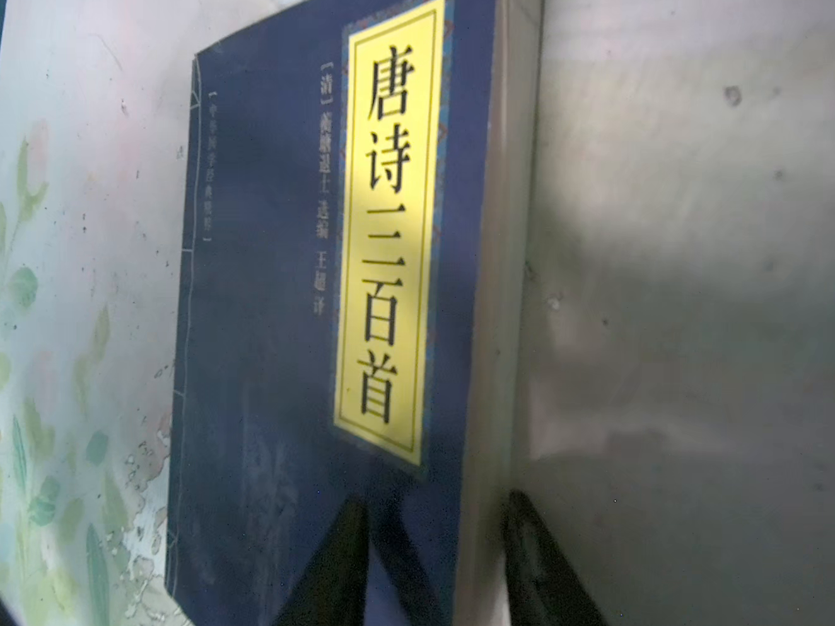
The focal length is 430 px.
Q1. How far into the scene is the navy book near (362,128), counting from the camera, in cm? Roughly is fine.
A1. Depth: 10 centimetres.

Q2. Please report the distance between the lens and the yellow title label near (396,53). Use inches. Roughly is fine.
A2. Looks like 4 inches.

